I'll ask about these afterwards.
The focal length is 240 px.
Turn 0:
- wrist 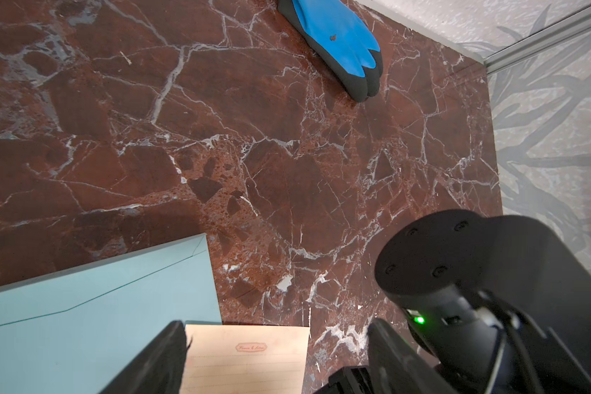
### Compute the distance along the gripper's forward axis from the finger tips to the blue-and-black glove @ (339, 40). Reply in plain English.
Along the tool axis, the blue-and-black glove @ (339, 40) sits beyond the tool tip by 0.289 m.

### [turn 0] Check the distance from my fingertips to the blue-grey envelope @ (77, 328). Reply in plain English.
The gap between the jaw tips and the blue-grey envelope @ (77, 328) is about 0.181 m.

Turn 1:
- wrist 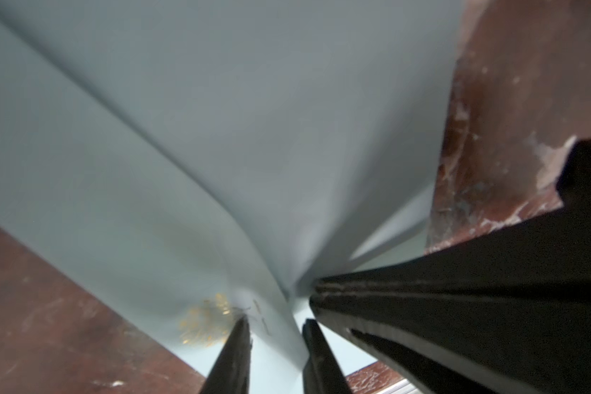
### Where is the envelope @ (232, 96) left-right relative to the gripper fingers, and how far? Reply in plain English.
Measured sideways from the fingers, the position of the envelope @ (232, 96) is 0.010 m left.

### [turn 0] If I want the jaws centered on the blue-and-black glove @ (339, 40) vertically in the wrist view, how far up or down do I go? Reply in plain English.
In tool coordinates, the vertical delta from the gripper's pointing axis to the blue-and-black glove @ (339, 40) is 0.117 m up.

